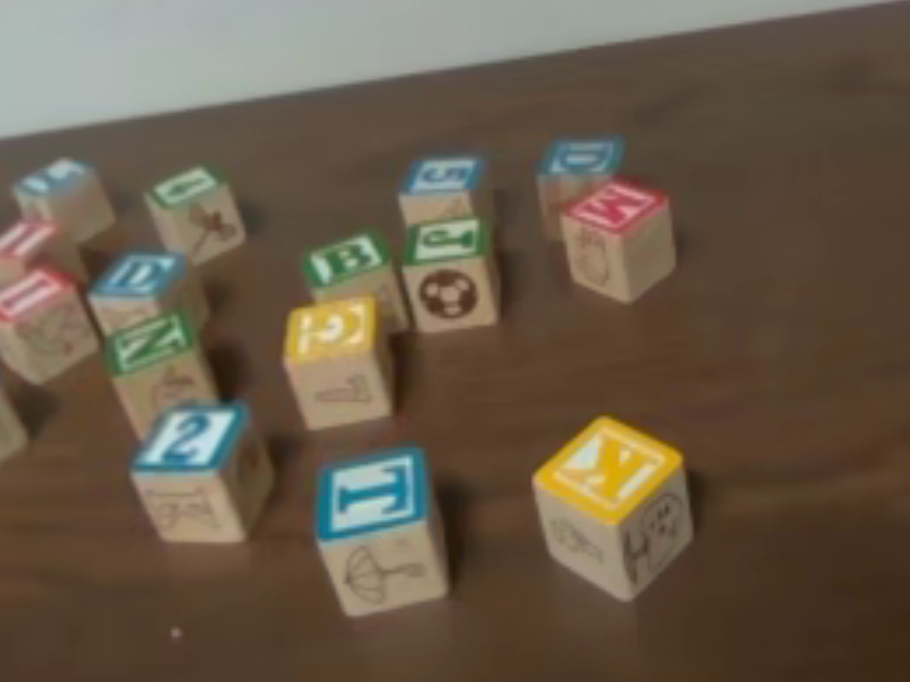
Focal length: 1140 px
1. What's the camera depth reading for the wooden block near <610, 480>?
around 29.4 cm
2. What depth does the camera see the cube near <197, 463> at?
around 33.1 cm
3. Before I pick it up, is the cube near <197, 463> wider than 7 cm? Yes or no?
no
4. Quick check: width of the wooden block near <610, 480>?
around 4.5 cm
